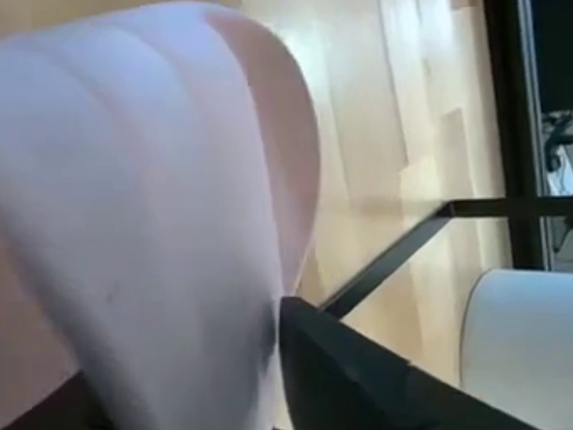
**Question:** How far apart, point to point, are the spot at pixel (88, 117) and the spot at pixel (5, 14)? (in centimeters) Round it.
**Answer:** about 8 cm

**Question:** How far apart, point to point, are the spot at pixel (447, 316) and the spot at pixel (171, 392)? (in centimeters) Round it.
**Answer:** about 27 cm

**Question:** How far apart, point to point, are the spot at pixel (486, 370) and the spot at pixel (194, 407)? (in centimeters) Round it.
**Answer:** about 29 cm

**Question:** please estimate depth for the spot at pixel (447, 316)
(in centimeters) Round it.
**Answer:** about 33 cm

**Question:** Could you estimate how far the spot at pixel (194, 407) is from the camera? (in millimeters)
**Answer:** about 81 mm

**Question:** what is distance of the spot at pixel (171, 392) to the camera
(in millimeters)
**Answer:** about 76 mm

